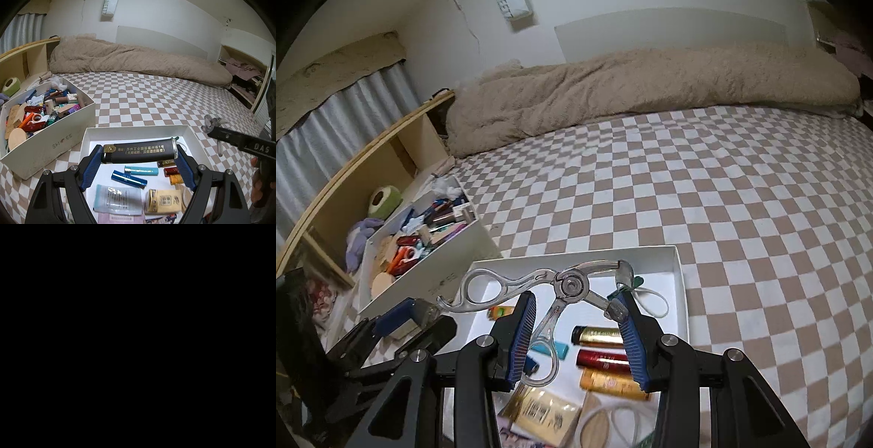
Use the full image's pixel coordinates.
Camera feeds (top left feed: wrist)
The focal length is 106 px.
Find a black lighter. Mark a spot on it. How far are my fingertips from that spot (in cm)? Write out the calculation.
Where the fingertips would meet: at (136, 145), depth ≈ 13.1 cm
Black lighter: at (140, 153), depth ≈ 9.9 cm
Ahead = object depth - fingertip depth = 9.9 - 13.1 = -3.2 cm
Right of the fingertips ≈ 0.4 cm
Down from the fingertips ≈ 0.0 cm
Total distance = sqrt(ahead^2 + right^2 + down^2) = sqrt((-3.2)^2 + 0.4^2 + 0.0^2) = 3.2 cm
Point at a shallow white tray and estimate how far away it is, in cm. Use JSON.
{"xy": [138, 129], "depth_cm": 29.3}
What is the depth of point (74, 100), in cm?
28.8
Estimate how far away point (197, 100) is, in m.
0.580
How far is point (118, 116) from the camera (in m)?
0.382
